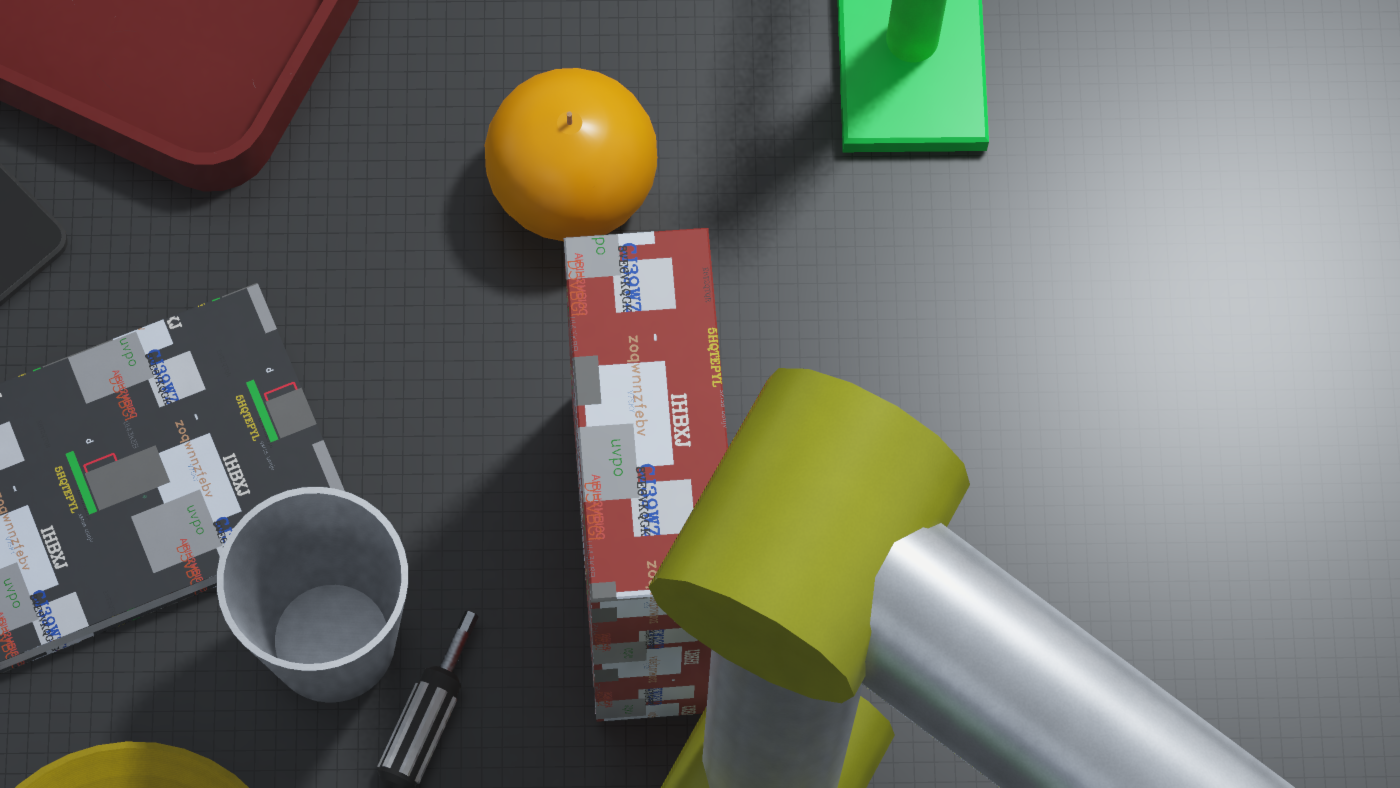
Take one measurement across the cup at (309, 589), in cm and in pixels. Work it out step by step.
True size ≈ 9.4 cm
Edge pixels: (289, 687), (331, 488)
Apparent size = √((331 − 289)² + (687 − 488)²) = 203 px
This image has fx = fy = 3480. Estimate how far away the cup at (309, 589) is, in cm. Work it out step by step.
Depth = focal length × true size ÷ apparent size = 3480 × 9.4 ÷ 203 = 161.1 cm
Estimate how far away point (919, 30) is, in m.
1.696
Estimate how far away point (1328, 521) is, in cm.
167.2
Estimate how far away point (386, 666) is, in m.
1.625
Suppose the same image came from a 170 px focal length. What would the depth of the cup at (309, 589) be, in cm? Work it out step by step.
Depth = focal length × true size ÷ apparent size = 170 × 9.4 ÷ 203 = 7.9 cm
